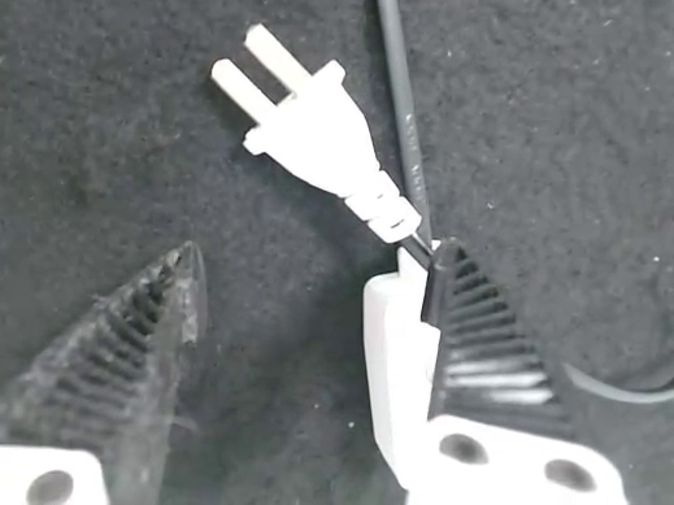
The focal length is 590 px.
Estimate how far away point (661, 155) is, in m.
0.151
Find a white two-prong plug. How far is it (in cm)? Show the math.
Pixel: (314, 134)
Endpoints: (275, 160), (363, 115)
Apparent size = √((363 − 275)² + (160 − 115)²) = 99 px
Actual size ≈ 2.1 cm
Distance from the camera = focal length × actual size / apparent size = 590 × 2.1 / 99 = 12.5 cm
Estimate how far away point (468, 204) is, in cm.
14.4
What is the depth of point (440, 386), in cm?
8.8
